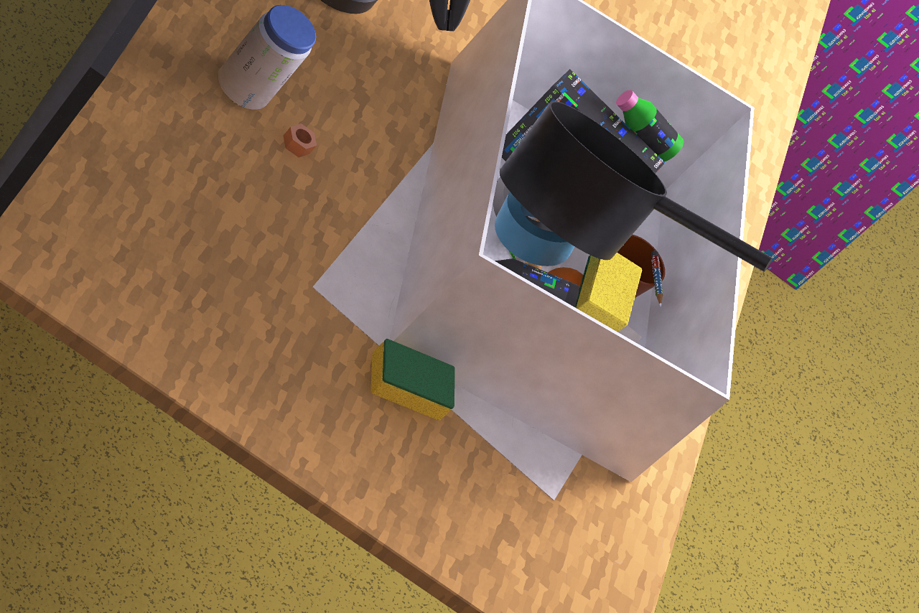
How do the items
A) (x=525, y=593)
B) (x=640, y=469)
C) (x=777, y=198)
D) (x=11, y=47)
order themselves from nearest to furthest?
(x=525, y=593) → (x=640, y=469) → (x=11, y=47) → (x=777, y=198)

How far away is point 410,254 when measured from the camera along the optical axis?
339.4cm

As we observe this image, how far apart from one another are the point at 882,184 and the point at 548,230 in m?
1.96

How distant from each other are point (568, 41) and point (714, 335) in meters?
0.53

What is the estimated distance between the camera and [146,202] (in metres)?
3.17

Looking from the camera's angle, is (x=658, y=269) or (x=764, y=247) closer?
(x=658, y=269)

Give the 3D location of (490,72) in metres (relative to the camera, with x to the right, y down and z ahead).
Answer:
(0.044, -0.330, 3.489)

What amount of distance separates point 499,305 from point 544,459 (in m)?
0.25

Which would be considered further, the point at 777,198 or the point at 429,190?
the point at 777,198

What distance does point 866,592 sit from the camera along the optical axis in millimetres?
5072

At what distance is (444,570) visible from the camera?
3.11 meters

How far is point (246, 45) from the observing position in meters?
3.32

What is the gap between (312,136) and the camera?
11.143 ft

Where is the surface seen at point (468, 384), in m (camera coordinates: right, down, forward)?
(0.012, 0.104, 3.305)

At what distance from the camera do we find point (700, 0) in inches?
164.62

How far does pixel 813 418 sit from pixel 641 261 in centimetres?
179.6

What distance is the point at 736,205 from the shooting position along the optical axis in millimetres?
3540
